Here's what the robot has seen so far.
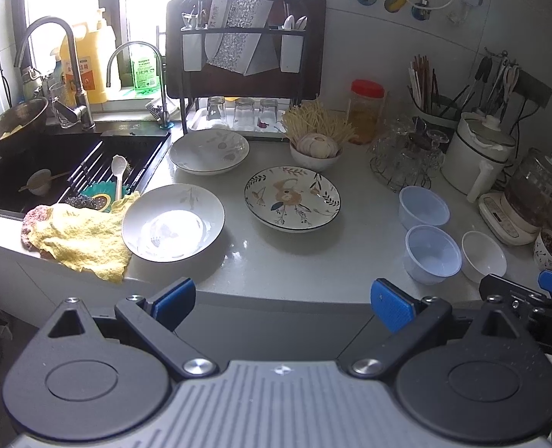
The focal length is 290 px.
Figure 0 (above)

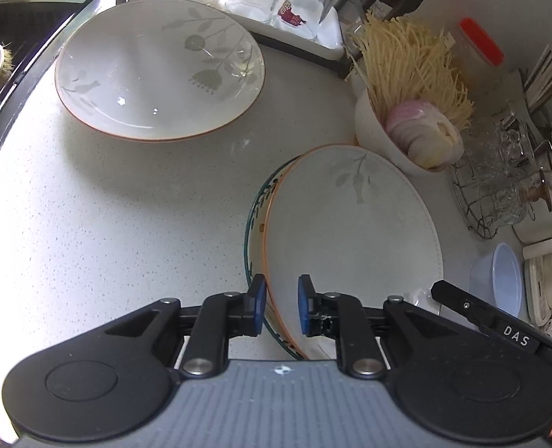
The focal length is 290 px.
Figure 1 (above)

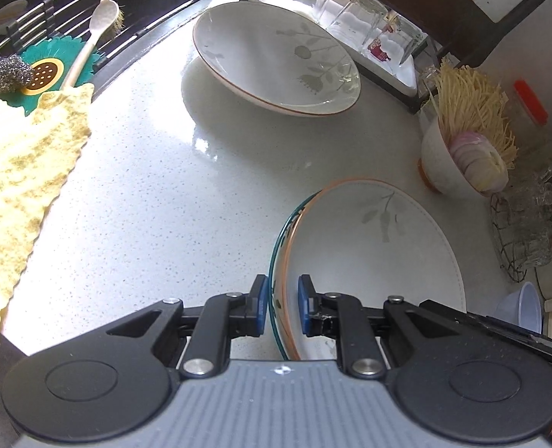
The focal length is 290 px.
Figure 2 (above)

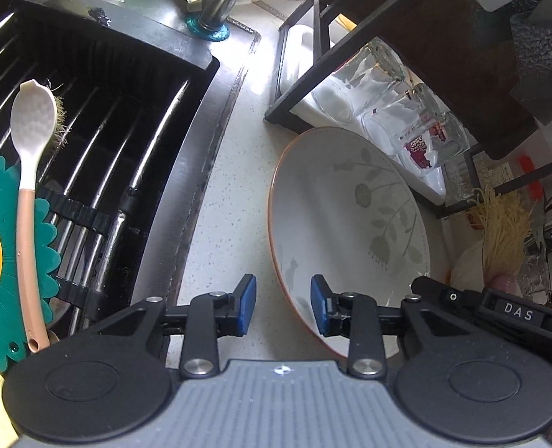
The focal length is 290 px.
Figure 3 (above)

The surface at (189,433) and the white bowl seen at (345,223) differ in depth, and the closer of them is the surface at (189,433).
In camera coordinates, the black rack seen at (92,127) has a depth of 21.7 centimeters.
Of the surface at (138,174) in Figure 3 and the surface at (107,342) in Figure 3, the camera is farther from the surface at (138,174) in Figure 3.
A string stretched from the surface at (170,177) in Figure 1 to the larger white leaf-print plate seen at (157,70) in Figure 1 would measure 11.2 centimeters.
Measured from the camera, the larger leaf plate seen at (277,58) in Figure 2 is 28.7 centimeters away.
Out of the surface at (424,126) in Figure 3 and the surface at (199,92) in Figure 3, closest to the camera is the surface at (199,92) in Figure 3.
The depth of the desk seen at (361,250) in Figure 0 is 49.9 centimeters.
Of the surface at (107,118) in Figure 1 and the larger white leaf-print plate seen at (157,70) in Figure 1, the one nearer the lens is the surface at (107,118) in Figure 1.
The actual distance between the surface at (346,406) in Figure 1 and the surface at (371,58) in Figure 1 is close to 25.8 centimeters.
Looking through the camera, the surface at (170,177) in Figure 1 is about 20.4 centimeters away.
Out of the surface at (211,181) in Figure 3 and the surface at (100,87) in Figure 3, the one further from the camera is the surface at (100,87) in Figure 3.
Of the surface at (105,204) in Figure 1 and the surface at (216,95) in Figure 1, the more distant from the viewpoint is the surface at (216,95) in Figure 1.
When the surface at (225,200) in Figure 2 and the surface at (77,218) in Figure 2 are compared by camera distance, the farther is the surface at (225,200) in Figure 2.
